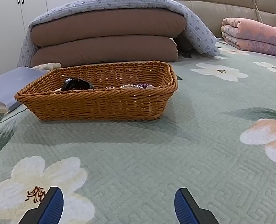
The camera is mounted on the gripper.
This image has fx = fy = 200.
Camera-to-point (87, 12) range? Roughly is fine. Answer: ~684 mm
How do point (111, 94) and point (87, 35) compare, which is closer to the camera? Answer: point (111, 94)
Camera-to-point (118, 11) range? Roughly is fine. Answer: ~685 mm
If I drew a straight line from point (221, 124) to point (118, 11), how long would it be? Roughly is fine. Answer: ~590 mm
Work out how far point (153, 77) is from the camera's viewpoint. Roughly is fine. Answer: ~436 mm
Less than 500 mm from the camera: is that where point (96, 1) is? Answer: no
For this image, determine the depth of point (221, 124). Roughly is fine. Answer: ~305 mm
